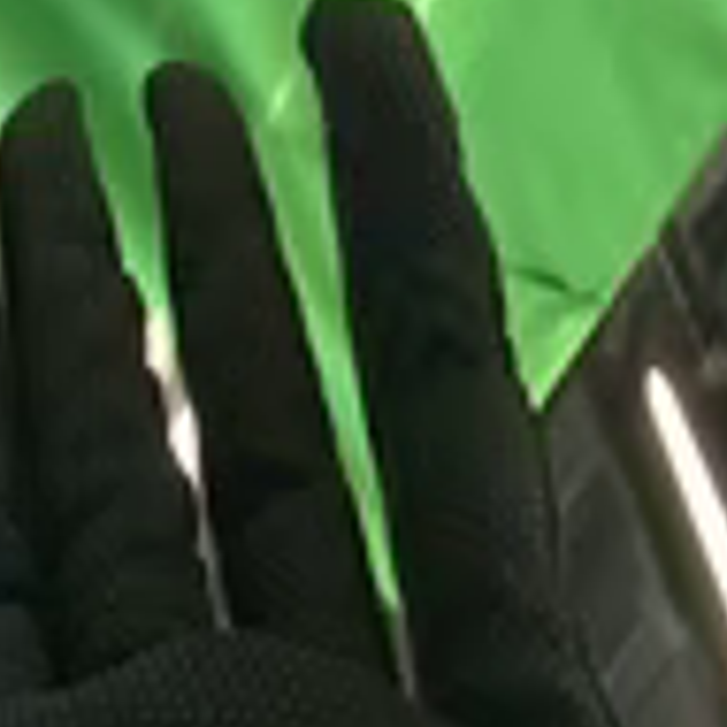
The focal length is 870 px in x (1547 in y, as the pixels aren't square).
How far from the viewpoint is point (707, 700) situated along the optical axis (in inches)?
88.63

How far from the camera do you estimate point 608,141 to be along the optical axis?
4.806ft

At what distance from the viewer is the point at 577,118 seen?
1.455m

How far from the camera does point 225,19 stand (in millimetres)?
1385

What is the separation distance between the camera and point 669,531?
2.458m

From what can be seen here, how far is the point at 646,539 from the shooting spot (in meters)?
2.504

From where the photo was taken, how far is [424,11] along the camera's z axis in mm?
1397
